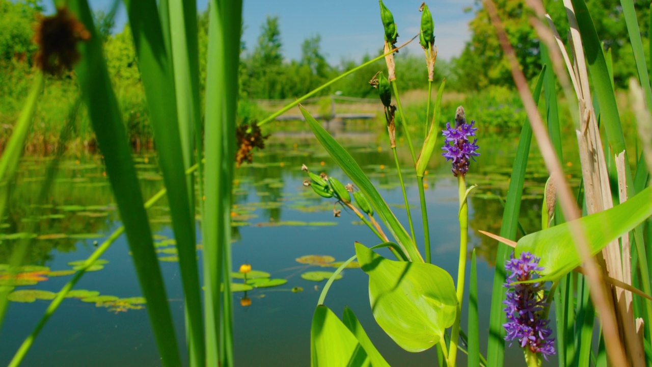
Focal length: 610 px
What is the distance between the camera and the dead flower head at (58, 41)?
31.7 cm
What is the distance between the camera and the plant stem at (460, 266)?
68.2 cm
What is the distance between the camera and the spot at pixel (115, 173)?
33.7 cm
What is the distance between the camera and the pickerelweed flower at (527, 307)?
60.6 cm
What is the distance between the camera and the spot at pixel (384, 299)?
69.1 cm
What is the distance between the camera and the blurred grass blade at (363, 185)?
73.0 cm
